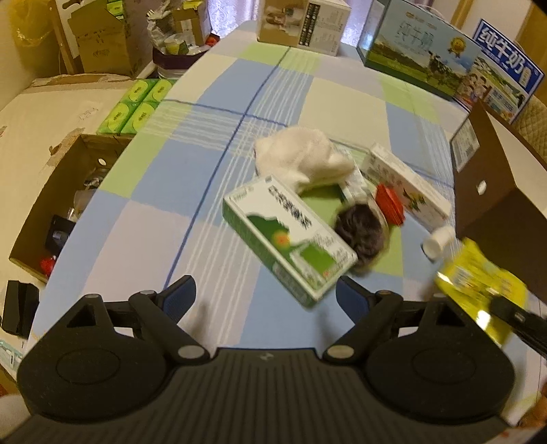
Relative to the camera, the spot at pixel (68, 166) sits at a depth of 17 inches.
The distance between the lens and the spot at pixel (419, 42) is 15 inches.
A string stretched from the spot at pixel (413, 287) to the spot at pixel (103, 98) would measure 41 inches.
The nearer to the camera, of the spot at pixel (110, 103) and the spot at pixel (413, 287), is the spot at pixel (413, 287).
The distance from the camera to the spot at pixel (103, 98) exceeds that to the spot at pixel (152, 259) by 20 inches.
The scene depth at the spot at pixel (315, 182) is 10 inches.
